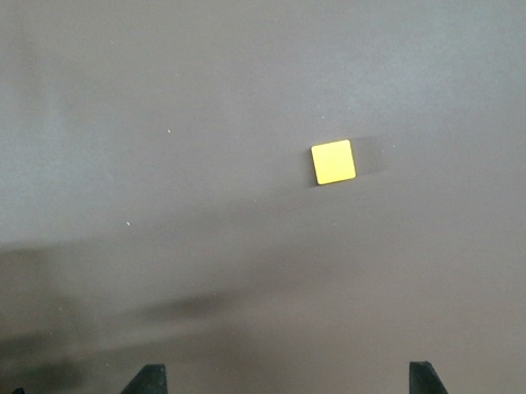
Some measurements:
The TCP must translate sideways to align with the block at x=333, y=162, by 0.04 meters right.
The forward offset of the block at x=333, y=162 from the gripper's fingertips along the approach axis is 0.38 meters.
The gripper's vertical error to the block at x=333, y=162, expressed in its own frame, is 0.09 meters up.
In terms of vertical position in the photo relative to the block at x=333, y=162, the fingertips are further down.
